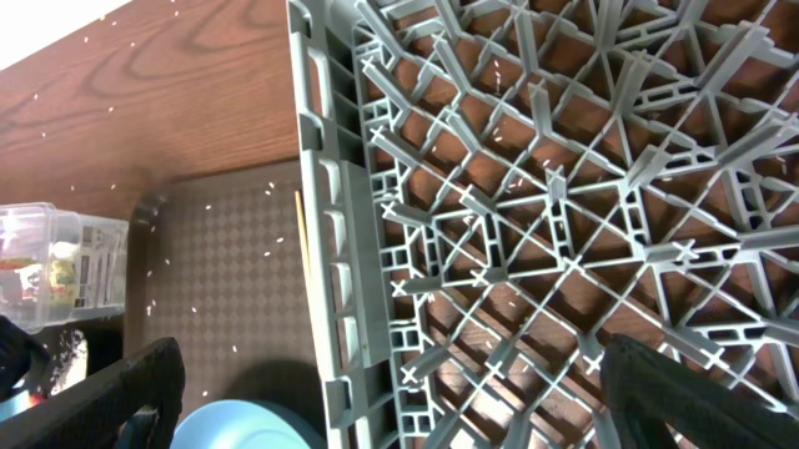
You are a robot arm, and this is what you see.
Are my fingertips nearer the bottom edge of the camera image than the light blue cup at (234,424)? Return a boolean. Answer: False
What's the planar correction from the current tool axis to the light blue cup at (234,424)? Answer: 15.5 centimetres to the left, then 26.2 centimetres down
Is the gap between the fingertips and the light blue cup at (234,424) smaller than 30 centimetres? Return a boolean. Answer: False
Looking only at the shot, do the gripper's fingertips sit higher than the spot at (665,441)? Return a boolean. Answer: True
